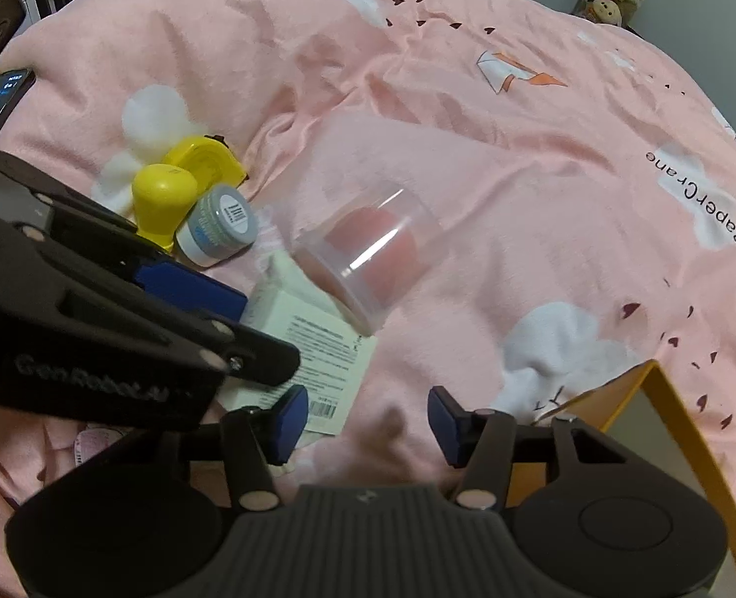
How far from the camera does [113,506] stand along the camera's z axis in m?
0.045

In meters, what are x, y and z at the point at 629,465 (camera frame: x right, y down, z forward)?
(0.054, 0.034, 0.056)

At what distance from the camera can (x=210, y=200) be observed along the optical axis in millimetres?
189

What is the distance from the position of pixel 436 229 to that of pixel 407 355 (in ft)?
0.237

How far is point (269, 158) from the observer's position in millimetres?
240

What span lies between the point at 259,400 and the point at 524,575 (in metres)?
0.123

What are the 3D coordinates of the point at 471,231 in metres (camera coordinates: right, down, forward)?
(0.064, -0.042, 0.221)

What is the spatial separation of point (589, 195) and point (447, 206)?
0.370 feet

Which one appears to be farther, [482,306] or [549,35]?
[549,35]

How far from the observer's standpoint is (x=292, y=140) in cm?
24.9

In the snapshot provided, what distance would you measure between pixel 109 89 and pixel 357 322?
7.82 inches

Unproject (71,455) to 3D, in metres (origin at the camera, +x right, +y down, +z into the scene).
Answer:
(-0.176, 0.091, 0.151)

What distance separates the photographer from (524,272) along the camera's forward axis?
0.693 feet

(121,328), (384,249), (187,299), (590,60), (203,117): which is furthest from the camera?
(590,60)

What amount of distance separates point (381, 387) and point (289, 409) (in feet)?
0.269

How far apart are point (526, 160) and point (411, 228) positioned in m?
0.141

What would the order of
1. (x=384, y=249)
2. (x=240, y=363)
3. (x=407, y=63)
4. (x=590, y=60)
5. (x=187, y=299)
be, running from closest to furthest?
1. (x=240, y=363)
2. (x=187, y=299)
3. (x=384, y=249)
4. (x=407, y=63)
5. (x=590, y=60)

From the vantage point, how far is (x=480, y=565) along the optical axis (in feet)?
0.122

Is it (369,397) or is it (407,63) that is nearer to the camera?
(369,397)

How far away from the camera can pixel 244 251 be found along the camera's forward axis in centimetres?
21.3

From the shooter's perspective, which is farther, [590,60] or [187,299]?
[590,60]

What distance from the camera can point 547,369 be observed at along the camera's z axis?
20.3 centimetres

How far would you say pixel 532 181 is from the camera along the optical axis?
0.768 ft
